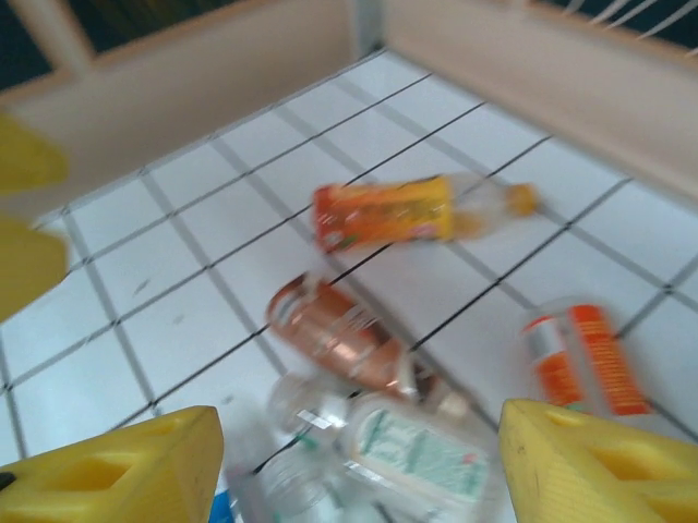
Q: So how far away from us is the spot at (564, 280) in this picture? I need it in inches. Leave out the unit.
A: 15.1
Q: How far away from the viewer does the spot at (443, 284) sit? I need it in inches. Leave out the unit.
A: 15.6
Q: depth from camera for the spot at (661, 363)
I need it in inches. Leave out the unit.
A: 13.0
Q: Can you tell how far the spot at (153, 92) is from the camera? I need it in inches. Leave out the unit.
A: 22.2
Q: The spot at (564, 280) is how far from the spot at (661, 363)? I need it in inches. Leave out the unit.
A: 3.8
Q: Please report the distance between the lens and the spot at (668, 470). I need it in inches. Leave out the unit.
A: 2.5
